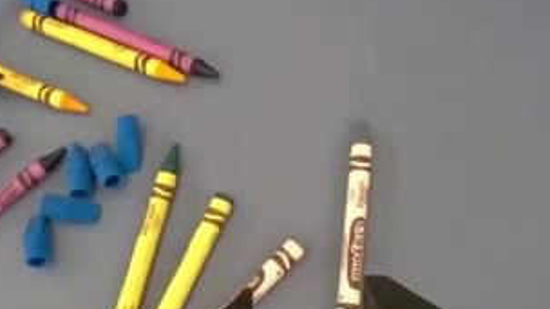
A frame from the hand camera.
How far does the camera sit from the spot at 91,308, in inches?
9.4
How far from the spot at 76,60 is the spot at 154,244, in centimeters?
10.4
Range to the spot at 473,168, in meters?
0.246
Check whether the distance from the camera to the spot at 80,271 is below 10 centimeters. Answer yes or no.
no
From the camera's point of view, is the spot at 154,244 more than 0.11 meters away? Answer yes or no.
yes
